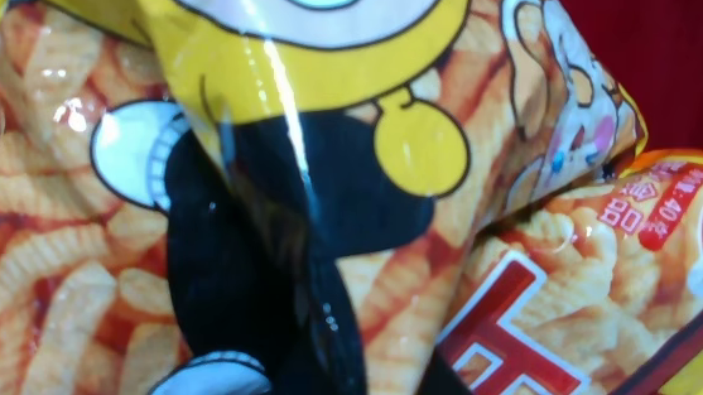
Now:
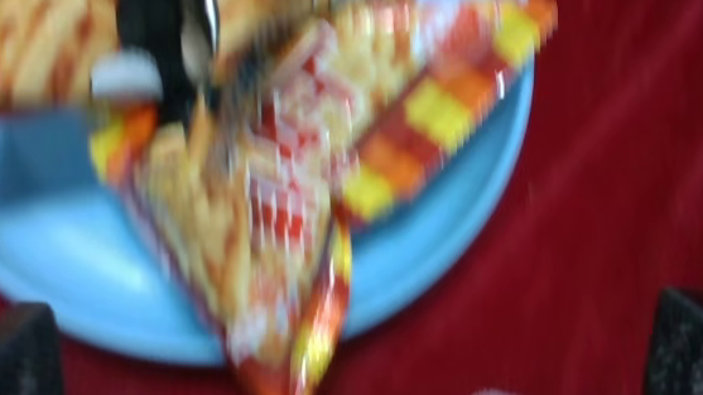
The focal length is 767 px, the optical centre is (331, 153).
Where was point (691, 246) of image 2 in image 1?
out of view
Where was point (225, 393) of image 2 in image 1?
out of view
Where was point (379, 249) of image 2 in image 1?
out of view
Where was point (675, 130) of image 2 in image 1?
out of view
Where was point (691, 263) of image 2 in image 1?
out of view
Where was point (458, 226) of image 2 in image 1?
out of view
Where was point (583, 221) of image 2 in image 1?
out of view
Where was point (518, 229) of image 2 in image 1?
out of view
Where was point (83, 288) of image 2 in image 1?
out of view
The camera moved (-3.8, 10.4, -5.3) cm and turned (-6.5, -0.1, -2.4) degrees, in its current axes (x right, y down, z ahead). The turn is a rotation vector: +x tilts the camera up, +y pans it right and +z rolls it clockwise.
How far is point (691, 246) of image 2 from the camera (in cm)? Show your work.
In image 1: out of view, so can't triangulate
Depth by eye ≈ 29.7 cm
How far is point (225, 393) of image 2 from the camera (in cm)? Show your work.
In image 1: out of view, so can't triangulate
Depth by eye ≈ 27.4 cm
